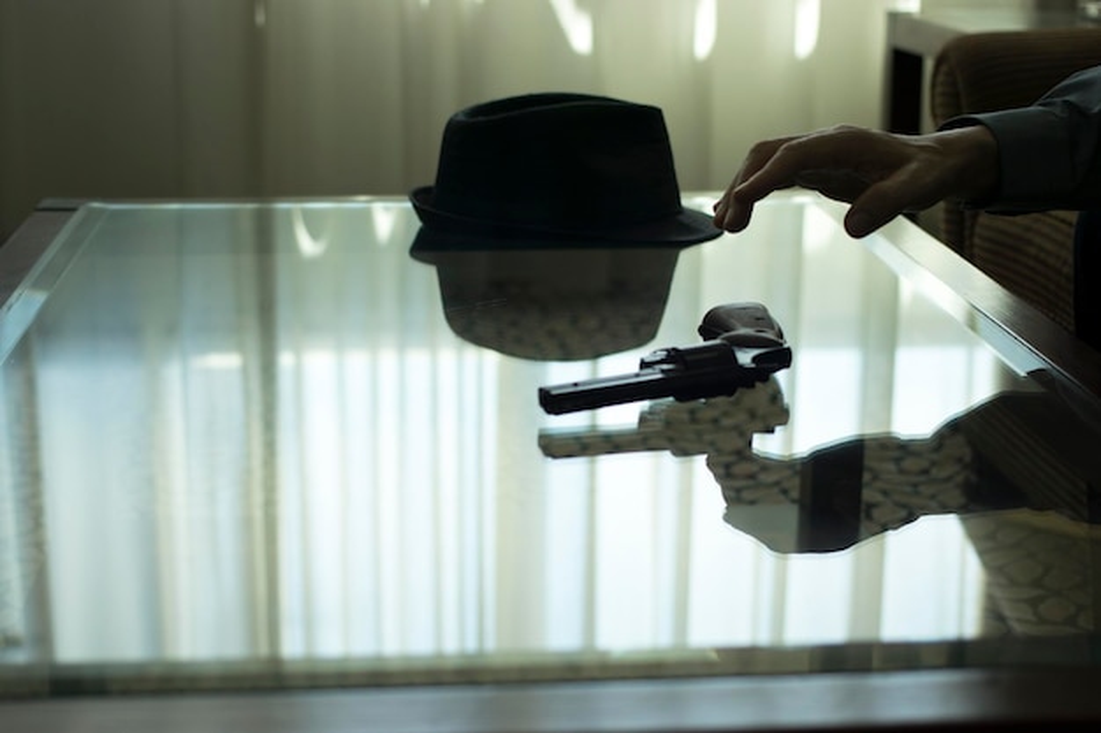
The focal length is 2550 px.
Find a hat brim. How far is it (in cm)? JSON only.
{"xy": [558, 236], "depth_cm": 228.8}
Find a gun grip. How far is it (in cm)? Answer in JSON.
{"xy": [743, 326], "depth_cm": 189.2}
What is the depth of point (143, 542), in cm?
151.2
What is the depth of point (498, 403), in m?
1.75
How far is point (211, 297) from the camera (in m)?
2.05
